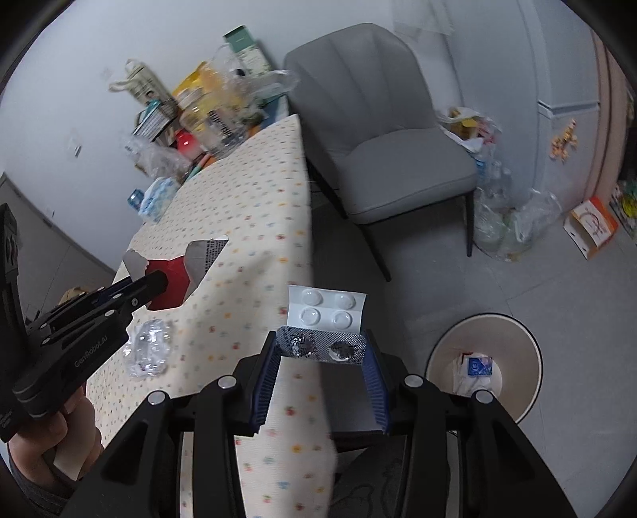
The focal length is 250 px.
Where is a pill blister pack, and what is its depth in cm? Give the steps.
Pixel: (315, 308)
Edges: (289, 305), (361, 313)
Apparent span = √((361 - 289)² + (313 - 305)²) = 72 px
Physical span ≈ 3.9 cm
Distance from the camera = focal length · physical span / apparent span = 250 · 3.9 / 72 = 13.5 cm
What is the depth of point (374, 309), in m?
0.978
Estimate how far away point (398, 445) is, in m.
0.290
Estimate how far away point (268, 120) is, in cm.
59.2
